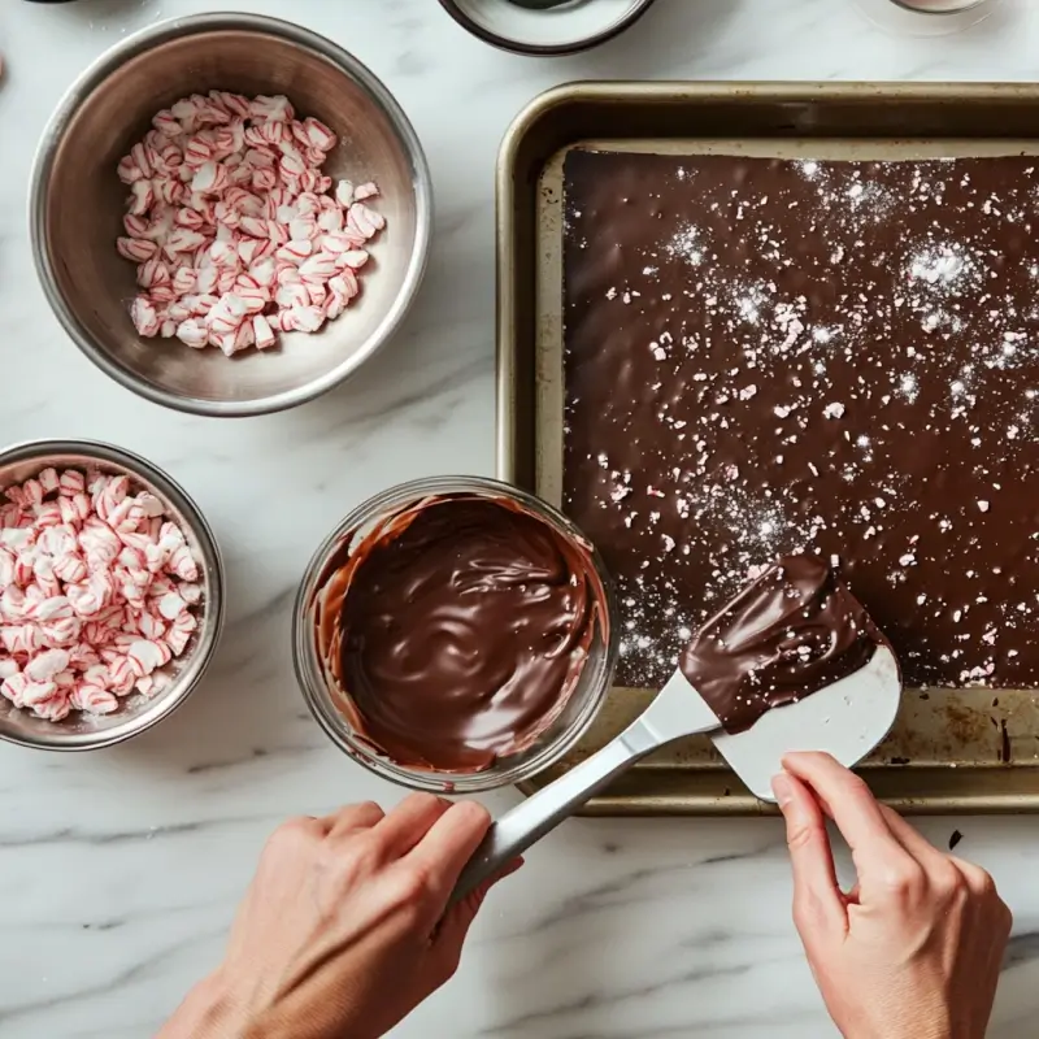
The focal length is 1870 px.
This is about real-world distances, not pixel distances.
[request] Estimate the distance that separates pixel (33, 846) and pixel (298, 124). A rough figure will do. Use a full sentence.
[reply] A string stretched from pixel (33, 846) to pixel (298, 124) would measure 352 millimeters.
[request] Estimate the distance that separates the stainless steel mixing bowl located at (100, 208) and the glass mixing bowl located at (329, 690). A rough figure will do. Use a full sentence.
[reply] A string stretched from the stainless steel mixing bowl located at (100, 208) to the glass mixing bowl located at (329, 690) would measure 239 millimeters.
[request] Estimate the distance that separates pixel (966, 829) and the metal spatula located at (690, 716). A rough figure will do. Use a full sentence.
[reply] A string stretched from pixel (966, 829) to the metal spatula located at (690, 716) would measure 150 millimeters.
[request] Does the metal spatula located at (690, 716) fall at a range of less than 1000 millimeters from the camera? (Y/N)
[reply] Y
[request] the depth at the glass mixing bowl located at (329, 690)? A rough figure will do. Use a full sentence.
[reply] The glass mixing bowl located at (329, 690) sits 817 millimeters from the camera.
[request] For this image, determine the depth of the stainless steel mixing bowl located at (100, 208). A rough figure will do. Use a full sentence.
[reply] The range from the camera to the stainless steel mixing bowl located at (100, 208) is 836 millimeters.
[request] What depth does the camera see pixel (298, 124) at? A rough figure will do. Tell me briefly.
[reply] Pixel (298, 124) has a depth from the camera of 841 millimeters.
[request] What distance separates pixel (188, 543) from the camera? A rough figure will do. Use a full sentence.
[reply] Seen from the camera, pixel (188, 543) lies at a depth of 823 millimeters.
